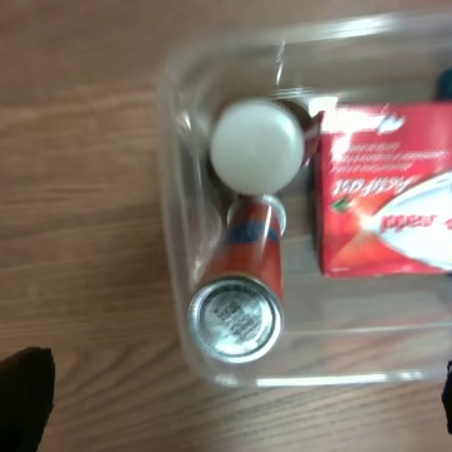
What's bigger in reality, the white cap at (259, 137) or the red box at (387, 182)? the red box
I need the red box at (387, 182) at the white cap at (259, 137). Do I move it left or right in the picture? left
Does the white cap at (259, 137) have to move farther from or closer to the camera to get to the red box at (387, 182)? farther
